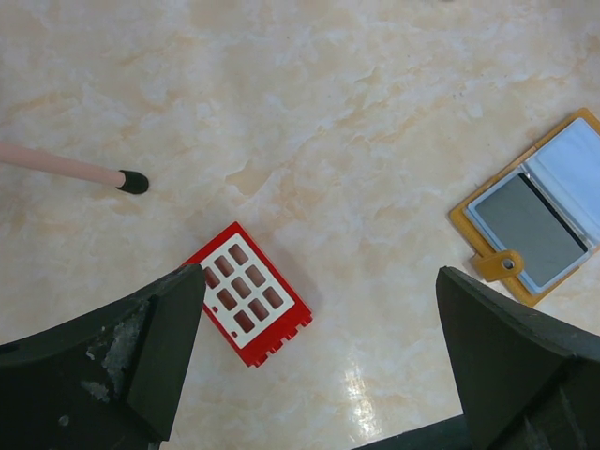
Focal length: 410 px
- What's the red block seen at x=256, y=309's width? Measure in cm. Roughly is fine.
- The red block seen at x=256, y=309 is approximately 6 cm in width.
